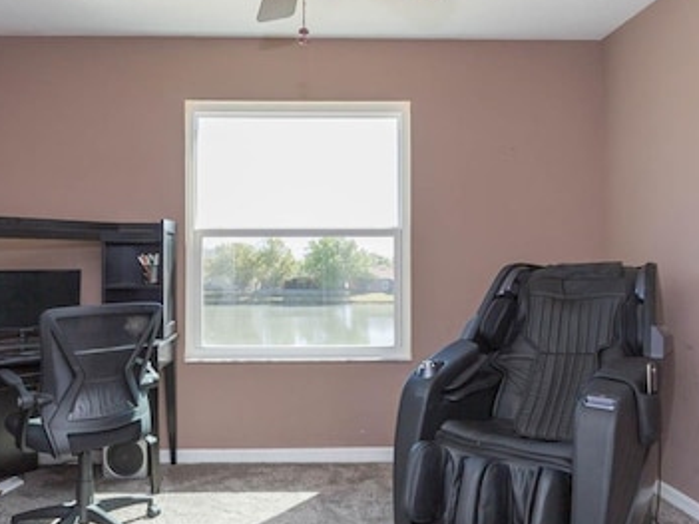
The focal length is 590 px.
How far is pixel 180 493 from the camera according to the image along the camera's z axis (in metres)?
2.98

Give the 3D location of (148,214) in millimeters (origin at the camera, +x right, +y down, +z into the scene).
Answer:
(-1220, -287, 3445)

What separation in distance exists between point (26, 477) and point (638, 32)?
4.20 meters

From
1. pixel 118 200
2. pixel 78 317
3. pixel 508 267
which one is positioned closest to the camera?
pixel 78 317

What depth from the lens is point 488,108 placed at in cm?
366

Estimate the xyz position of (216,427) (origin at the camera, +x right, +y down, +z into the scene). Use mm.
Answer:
(-814, 996, 3465)

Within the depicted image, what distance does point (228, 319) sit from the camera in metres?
3.54

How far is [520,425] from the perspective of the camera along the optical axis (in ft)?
8.32

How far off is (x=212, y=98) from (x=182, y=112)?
0.65ft

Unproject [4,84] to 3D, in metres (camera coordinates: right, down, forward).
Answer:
(-2.07, -1.06, 3.37)

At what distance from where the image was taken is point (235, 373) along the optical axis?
11.4 feet

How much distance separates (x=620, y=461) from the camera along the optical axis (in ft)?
6.43

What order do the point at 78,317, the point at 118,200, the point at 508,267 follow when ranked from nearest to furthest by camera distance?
the point at 78,317
the point at 508,267
the point at 118,200

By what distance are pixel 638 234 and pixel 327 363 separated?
74.9 inches

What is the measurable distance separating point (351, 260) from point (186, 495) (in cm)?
162

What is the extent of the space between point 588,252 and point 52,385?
3066 mm

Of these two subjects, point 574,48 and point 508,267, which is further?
point 574,48

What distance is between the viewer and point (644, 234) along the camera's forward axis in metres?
3.33

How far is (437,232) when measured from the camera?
3.62 m

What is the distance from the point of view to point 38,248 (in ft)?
10.8

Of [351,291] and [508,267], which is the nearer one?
[508,267]

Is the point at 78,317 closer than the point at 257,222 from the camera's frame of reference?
Yes

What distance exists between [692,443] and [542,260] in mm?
1247
